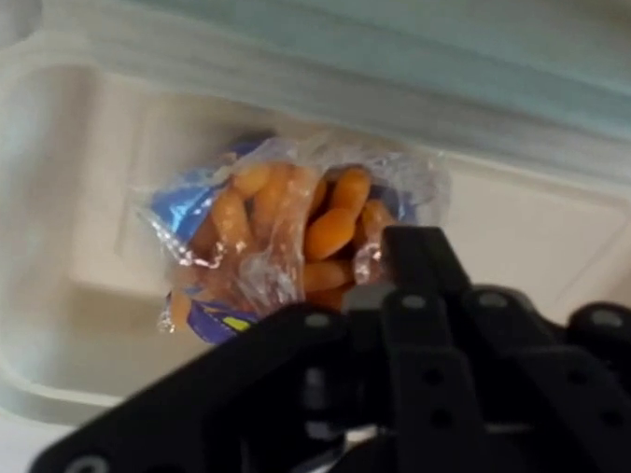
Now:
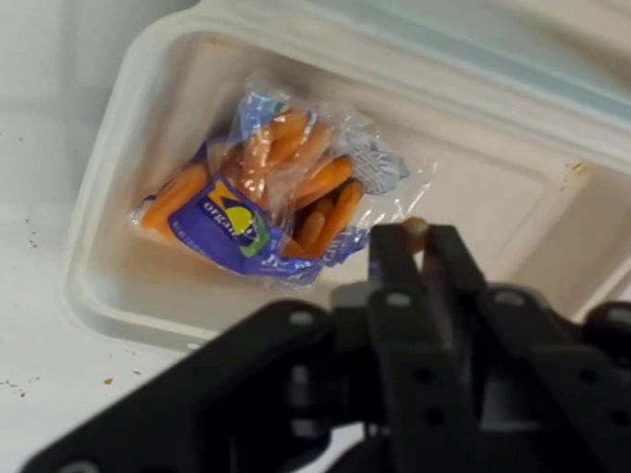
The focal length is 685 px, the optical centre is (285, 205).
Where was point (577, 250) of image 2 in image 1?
hidden
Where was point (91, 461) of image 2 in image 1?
on the gripper
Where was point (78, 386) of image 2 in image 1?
out of view
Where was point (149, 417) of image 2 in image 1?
on the gripper
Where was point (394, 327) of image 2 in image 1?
on the gripper
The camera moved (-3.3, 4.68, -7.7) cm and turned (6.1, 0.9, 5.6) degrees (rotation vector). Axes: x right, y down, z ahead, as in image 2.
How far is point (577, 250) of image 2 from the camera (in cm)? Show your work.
In image 1: hidden, so can't triangulate
Depth ≈ 33.2 cm
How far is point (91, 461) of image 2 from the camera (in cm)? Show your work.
In image 1: it moves with the camera, so can't triangulate
Depth ≈ 8.7 cm
